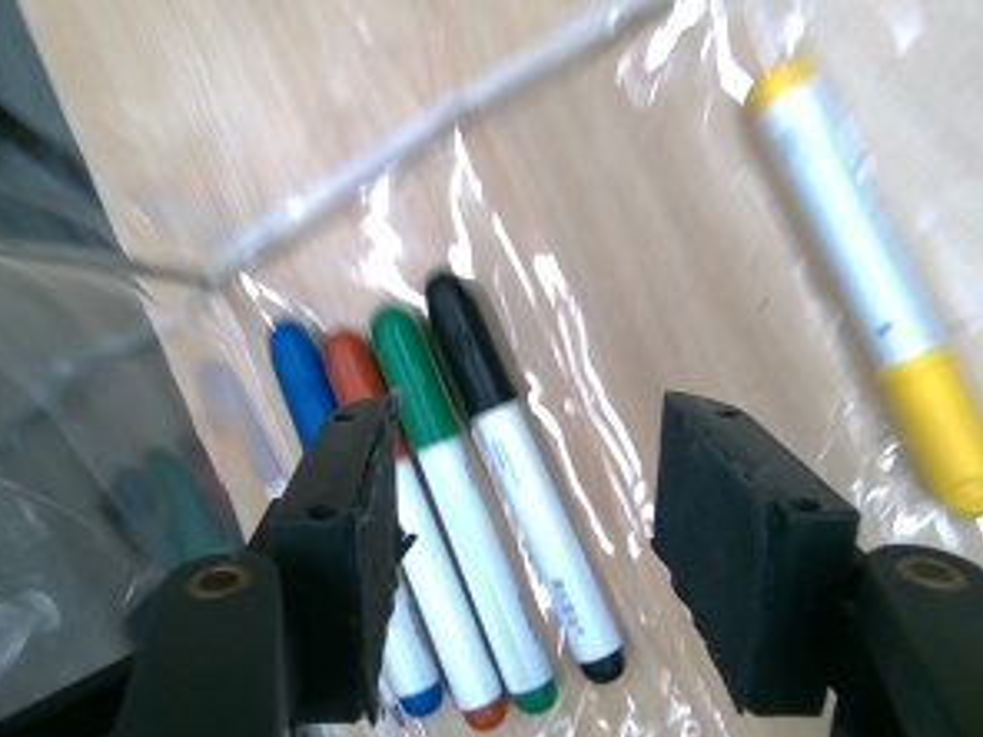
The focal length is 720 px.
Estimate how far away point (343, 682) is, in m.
0.076
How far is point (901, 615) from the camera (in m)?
0.062
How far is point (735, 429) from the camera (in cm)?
9.0
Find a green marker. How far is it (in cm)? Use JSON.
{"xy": [403, 350], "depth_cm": 22.3}
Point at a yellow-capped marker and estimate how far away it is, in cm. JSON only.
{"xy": [941, 423], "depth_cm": 19.0}
